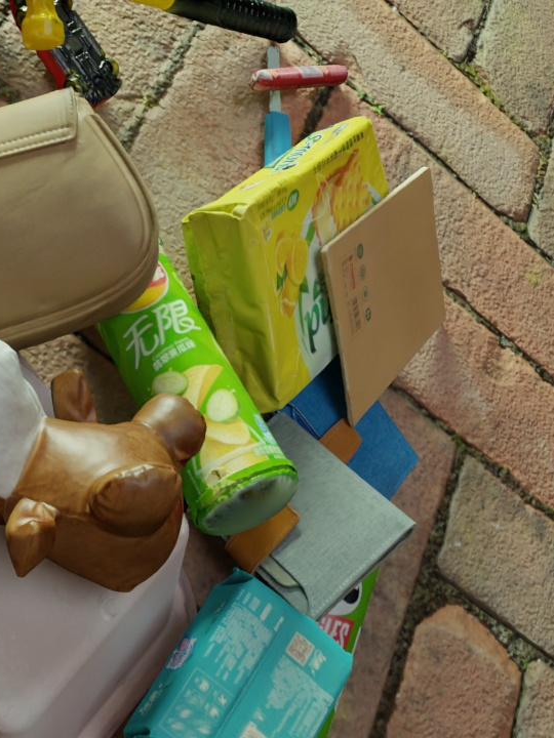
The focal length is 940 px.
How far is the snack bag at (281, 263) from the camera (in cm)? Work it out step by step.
Edges: (199, 307), (389, 184)
Real size across the line of sight ≈ 17.3 cm
Size in pixels = √((389 - 199)² + (307 - 184)²) = 226 px
Depth = focal length × real size / size in pixels = 940 × 17.3 / 226 = 72.0 cm
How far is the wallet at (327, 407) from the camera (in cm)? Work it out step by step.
Edges: (307, 385), (412, 471)
Real size across the line of sight ≈ 10.8 cm
Size in pixels = √((412 - 307)² + (471 - 385)²) = 136 px
Depth = focal length × real size / size in pixels = 940 × 10.8 / 136 = 74.6 cm
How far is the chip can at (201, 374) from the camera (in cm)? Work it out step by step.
Edges: (131, 303), (263, 523)
Real size across the line of sight ≈ 16.9 cm
Size in pixels = √((263 - 131)² + (523 - 303)²) = 257 px
Depth = focal length × real size / size in pixels = 940 × 16.9 / 257 = 61.8 cm
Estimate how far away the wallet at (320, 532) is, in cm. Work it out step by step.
Edges: (267, 422), (405, 539)
Real size across the line of sight ≈ 12.5 cm
Size in pixels = √((405 - 267)² + (539 - 422)²) = 181 px
Depth = focal length × real size / size in pixels = 940 × 12.5 / 181 = 64.9 cm
